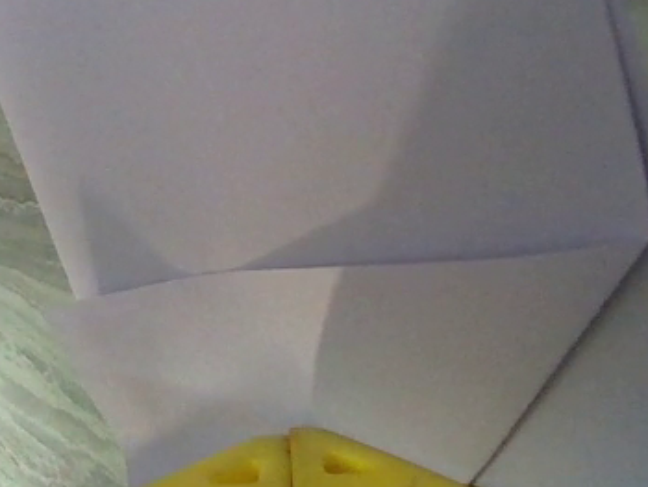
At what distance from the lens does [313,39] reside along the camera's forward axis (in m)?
0.069

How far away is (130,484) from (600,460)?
3.73 inches

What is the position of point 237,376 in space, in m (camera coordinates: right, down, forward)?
(-0.012, 0.018, 0.099)

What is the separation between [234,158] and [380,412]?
0.109ft

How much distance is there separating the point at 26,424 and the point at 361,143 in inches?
5.36

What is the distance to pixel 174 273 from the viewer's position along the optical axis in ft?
0.332

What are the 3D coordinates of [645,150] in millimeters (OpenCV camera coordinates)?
(23, -7, 53)

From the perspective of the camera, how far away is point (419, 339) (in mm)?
74

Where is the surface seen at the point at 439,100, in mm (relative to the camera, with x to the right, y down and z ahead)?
(10, -12, 63)

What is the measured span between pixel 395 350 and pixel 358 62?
0.100 feet

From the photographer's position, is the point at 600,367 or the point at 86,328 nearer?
the point at 600,367

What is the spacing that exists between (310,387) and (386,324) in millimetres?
17

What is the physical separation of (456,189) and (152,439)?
81mm

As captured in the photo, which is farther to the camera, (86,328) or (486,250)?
(86,328)

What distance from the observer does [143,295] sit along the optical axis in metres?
0.108

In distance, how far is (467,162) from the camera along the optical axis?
2.49 inches

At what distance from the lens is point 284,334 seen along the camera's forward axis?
0.089m

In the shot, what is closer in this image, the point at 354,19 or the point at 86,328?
the point at 354,19

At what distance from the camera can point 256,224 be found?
85 millimetres

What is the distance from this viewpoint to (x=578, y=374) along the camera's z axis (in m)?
0.064

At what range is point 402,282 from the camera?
73 mm
